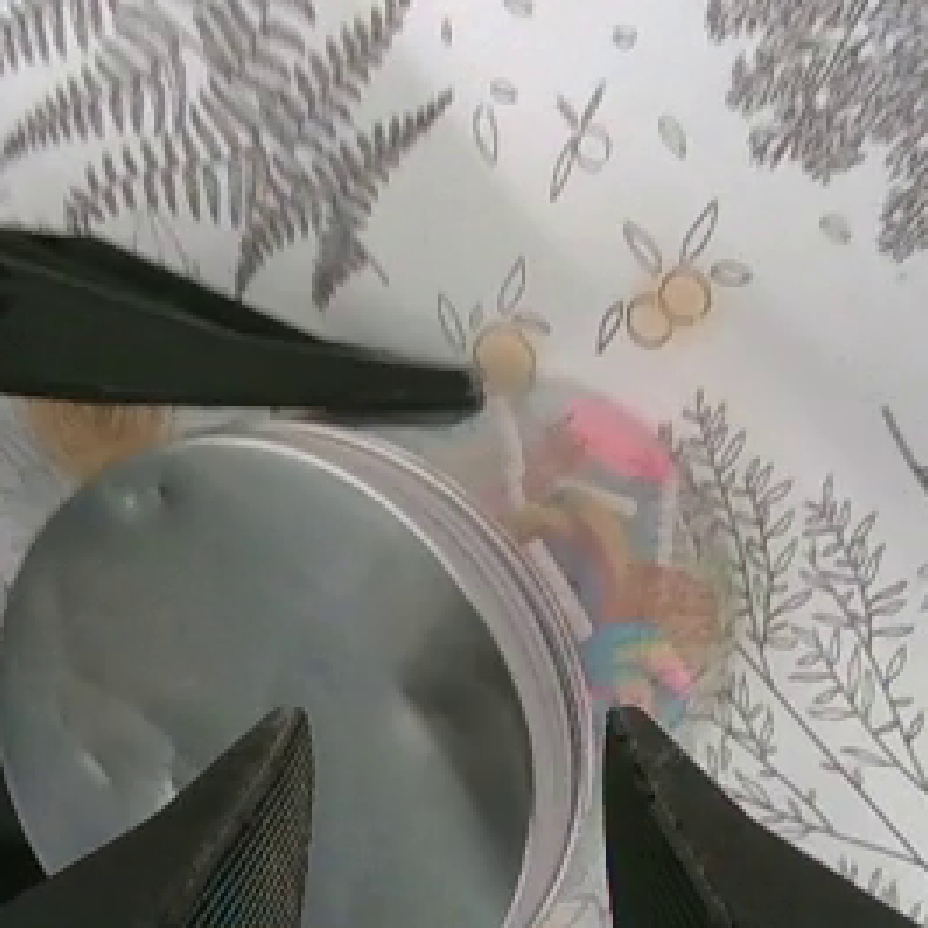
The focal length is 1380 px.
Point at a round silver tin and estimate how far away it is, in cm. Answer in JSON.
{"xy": [243, 572], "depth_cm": 17.4}
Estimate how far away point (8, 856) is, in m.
0.241
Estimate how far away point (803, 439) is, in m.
0.242
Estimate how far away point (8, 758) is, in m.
0.197
